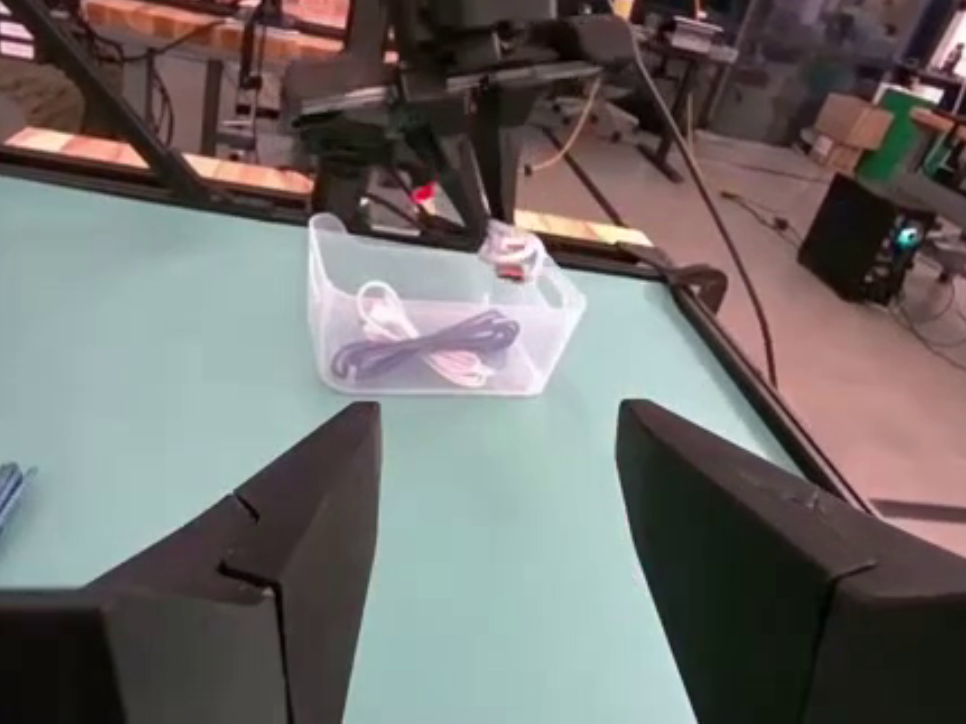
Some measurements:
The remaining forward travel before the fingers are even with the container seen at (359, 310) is 35.3 cm.
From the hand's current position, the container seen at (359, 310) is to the left.
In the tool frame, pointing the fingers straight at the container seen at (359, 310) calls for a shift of 6.8 cm to the left and 10.9 cm down.
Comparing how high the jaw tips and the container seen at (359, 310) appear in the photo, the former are lower.
